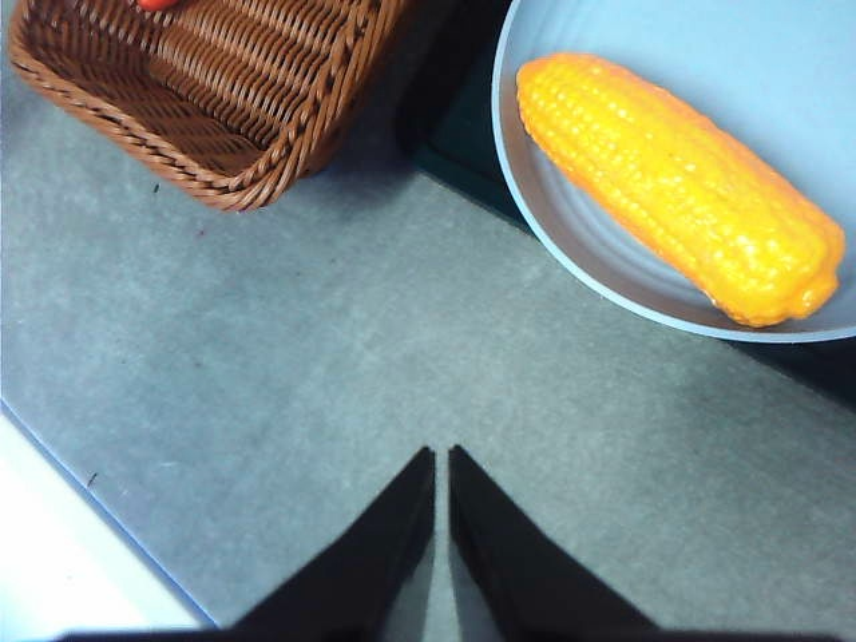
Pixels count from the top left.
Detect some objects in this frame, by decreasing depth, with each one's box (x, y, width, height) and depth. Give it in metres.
brown wicker basket: [9, 0, 406, 210]; 0.317 m
light blue plate: [492, 0, 364, 342]; 0.233 m
yellow corn cob: [518, 54, 326, 272]; 0.197 m

